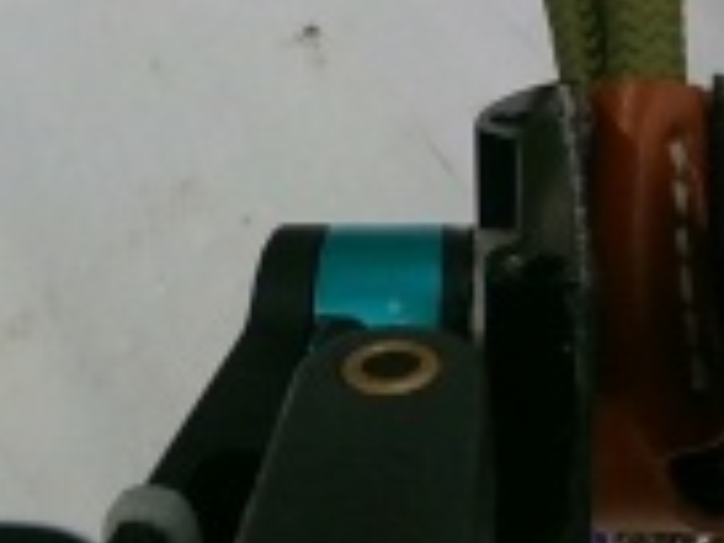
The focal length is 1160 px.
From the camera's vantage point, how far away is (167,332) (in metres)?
0.288

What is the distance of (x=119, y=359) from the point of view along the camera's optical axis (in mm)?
290

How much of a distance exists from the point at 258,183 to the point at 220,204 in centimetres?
1.1

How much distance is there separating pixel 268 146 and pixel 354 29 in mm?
37

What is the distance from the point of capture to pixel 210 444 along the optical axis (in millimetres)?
77

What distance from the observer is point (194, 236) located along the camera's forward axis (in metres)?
0.294

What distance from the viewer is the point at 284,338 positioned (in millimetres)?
86

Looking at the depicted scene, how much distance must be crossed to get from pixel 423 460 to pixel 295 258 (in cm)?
3.0

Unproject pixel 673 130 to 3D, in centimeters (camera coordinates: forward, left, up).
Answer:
(10.8, -3.0, 1.4)

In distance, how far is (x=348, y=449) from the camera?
64mm

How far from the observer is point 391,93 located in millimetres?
287

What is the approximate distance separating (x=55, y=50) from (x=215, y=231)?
0.254ft

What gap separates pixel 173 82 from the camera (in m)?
0.310

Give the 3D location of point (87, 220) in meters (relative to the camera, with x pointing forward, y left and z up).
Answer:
(0.306, 0.068, 0.014)

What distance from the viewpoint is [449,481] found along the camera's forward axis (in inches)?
2.41

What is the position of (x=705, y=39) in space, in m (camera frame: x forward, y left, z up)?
(0.262, -0.081, 0.055)
